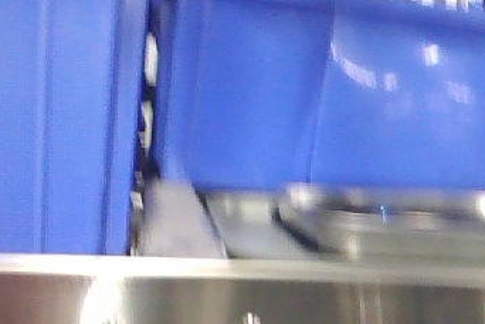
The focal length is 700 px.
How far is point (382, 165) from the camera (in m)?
0.600
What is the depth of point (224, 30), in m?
0.531
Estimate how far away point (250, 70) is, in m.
0.545
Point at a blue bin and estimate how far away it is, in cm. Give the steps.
Location: (288, 84)
Opposite edges: (413, 186), (431, 7)
Size in pixels = sqrt((431 - 413)^2 + (186 - 7)^2) = 180 px
Physical size: about 15.3 cm
Distance from the camera = focal length * physical size / size in pixels = 700 * 15.3 / 180 = 59.5 cm
